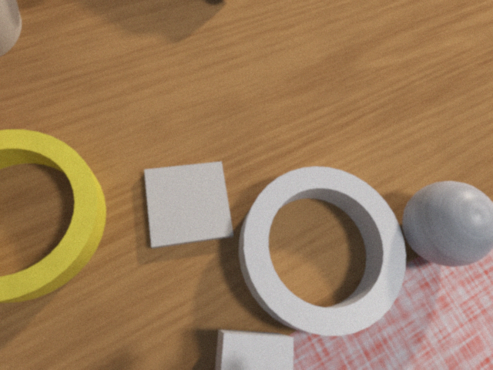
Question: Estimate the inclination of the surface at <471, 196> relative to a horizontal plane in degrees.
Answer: approximately 23 deg

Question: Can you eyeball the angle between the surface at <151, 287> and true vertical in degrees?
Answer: approximately 90 deg

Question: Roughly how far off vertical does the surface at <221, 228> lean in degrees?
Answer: approximately 90 deg

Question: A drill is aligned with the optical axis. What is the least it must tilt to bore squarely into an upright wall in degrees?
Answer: approximately 69 deg

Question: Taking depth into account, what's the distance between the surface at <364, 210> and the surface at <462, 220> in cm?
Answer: approximately 5.7cm

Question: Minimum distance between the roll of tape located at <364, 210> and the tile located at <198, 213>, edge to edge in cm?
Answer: approximately 0.5cm

